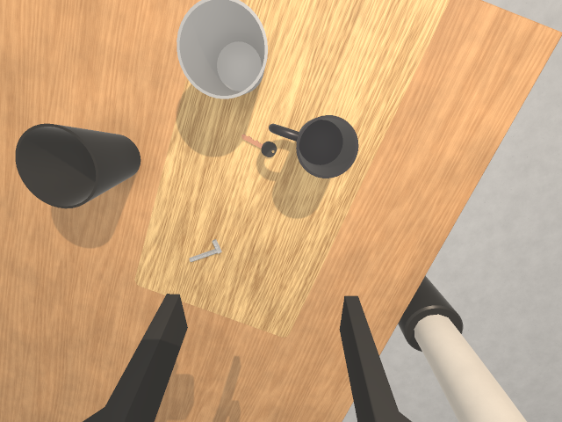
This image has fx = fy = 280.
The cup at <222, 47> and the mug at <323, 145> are 17.9 cm apart.
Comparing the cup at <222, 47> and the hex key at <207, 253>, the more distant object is the hex key.
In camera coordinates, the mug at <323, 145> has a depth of 39.0 cm.
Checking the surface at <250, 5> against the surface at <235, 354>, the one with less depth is the surface at <250, 5>.
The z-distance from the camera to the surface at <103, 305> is 49.2 cm.
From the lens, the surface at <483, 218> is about 113.7 cm away.
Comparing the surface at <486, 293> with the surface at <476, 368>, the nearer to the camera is the surface at <476, 368>.
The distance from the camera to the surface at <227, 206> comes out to 42.7 cm.
